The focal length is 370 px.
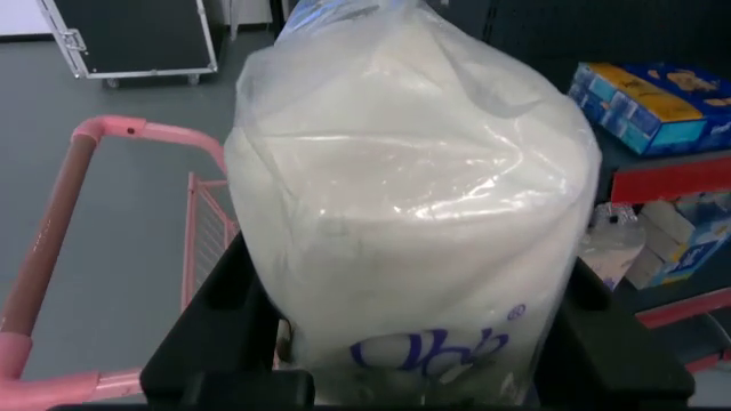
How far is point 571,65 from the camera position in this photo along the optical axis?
2.054 feet

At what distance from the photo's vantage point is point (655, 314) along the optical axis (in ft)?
2.469

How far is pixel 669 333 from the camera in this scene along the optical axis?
1119 millimetres

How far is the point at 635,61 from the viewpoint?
2.201 feet
